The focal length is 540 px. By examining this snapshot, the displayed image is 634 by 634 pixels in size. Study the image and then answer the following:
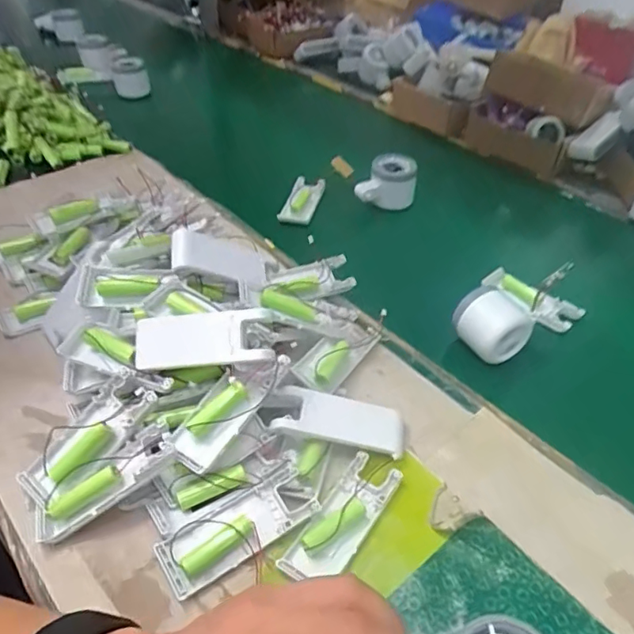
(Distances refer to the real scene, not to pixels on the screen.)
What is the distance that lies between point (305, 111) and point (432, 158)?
1.230 ft

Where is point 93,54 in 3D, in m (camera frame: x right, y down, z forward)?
(-0.450, -0.531, 1.155)

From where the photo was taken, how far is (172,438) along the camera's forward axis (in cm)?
38.7

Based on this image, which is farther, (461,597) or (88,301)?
(88,301)

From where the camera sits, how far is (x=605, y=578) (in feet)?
1.106

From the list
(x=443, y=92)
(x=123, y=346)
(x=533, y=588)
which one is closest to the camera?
(x=533, y=588)

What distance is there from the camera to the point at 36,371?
1.621 ft

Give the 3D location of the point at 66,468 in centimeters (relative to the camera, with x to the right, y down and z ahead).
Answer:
(-17.3, 10.6, 38.0)

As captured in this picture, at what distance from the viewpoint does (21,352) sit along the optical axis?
517mm

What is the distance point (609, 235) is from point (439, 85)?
0.379 meters

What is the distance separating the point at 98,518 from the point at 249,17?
116.7cm

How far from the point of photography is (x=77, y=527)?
0.368 m

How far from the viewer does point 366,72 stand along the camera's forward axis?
1036 millimetres

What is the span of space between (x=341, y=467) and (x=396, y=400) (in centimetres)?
8.9

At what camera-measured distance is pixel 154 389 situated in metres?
0.405

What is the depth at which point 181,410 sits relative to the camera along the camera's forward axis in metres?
0.412

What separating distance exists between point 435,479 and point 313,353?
0.150 metres

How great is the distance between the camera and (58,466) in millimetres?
381

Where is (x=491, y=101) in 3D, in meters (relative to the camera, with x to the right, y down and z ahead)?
(0.267, -0.328, 0.823)

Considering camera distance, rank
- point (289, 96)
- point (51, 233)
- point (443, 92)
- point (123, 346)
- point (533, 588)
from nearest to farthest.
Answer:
point (533, 588) → point (123, 346) → point (51, 233) → point (443, 92) → point (289, 96)

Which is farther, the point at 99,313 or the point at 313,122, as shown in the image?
the point at 313,122

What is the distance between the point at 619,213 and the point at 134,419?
67.0 cm

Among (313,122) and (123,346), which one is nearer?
(123,346)
